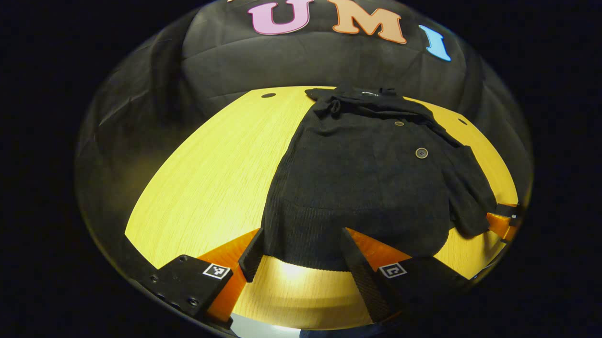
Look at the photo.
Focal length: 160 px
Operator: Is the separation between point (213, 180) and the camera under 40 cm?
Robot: yep
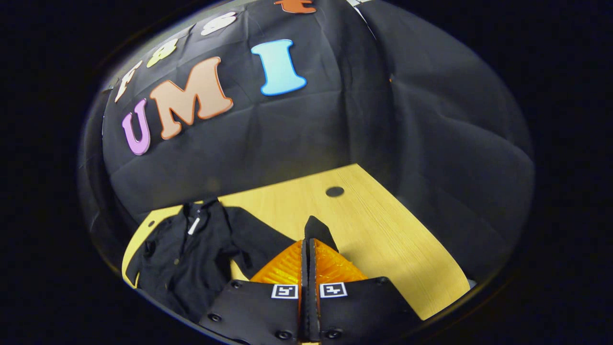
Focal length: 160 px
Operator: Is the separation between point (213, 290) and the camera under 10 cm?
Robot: nope
